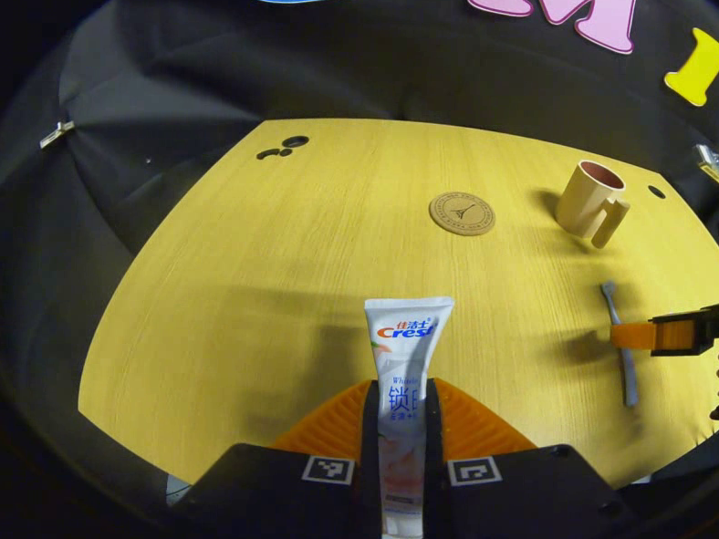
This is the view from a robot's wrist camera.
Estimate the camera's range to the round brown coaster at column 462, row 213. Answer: 36.5 cm.
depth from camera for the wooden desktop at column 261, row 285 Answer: 29.8 cm.
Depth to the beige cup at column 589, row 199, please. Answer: 28.4 cm.
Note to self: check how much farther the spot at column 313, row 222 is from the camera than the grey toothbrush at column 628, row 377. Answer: 17.4 cm.
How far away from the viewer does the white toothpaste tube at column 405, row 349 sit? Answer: 13.6 cm.
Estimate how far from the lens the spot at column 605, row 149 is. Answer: 45.9 cm.
